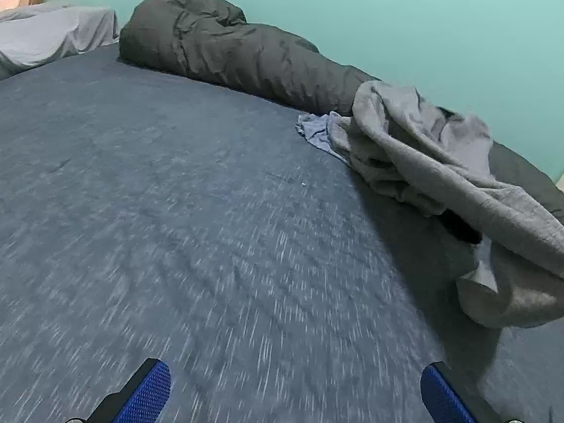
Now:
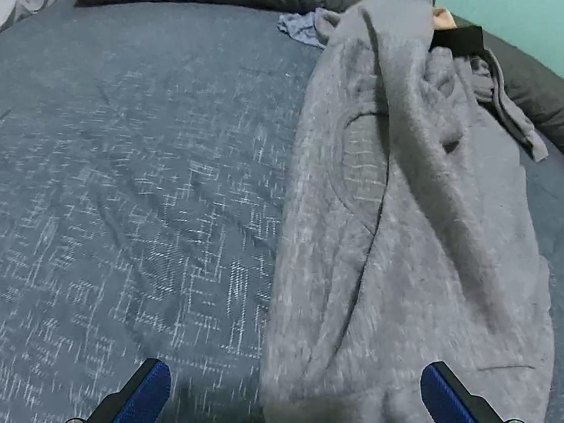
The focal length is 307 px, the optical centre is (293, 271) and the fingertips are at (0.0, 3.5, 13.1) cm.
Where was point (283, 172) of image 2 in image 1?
[298, 273]
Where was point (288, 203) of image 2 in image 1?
[301, 297]
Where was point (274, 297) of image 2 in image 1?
[291, 363]
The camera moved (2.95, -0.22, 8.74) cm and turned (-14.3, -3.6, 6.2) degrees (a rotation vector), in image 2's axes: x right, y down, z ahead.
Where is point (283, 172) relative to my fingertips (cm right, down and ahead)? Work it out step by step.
In image 1: (298, 273)
Lens distortion: small
Without the rotation = (298, 273) rotated by (14.3, 3.6, -6.2) degrees = (314, 193)
Disparity in x = 314 − 283 = 31 px
Pixels from centre = 314 − 293 = 21 px
Depth = (focal length × move right − pixels from centre × move ahead) / disparity = (307 × 2.95 − 21 × 8.74) / 31 = (905.65 − 183.54) / 31 = 722.11 / 31 = 23.3 cm
Right of the camera ≈ -0.8 cm
Down from the camera ≈ -7.7 cm
Offset = (right, down, depth) − fingertips = (-0.8, -7.7, 23.3) − (0.0, 3.5, 13.1) = (-0.8, -11.2, 10.2) cm
Between the fingers? no
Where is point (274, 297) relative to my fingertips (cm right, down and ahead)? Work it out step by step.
In image 1: (291, 363)
Lens distortion: small
Without the rotation = (291, 363) rotated by (14.3, 3.6, -6.2) degrees = (316, 283)
Disparity in x = 316 − 274 = 42 px
Pixels from centre = 316 − 293 = 23 px
Depth = (focal length × move right − pixels from centre × move ahead) / disparity = (307 × 2.95 − 23 × 8.74) / 42 = (905.65 − 201.02) / 42 = 704.63 / 42 = 16.8 cm
Right of the camera = (x − centre x) × depth / focal length = (274 − 293) × 16.8 / 307 = -1.0 cm
Down from the camera = (y − centre y) × depth / focal length = (297 − 271) × 16.8 / 307 = 1.4 cm
Offset = (right, down, depth) − fingertips = (-1.0, 1.4, 16.8) − (0.0, 3.5, 13.1) = (-1.0, -2.1, 3.7) cm
Between the fingers? no
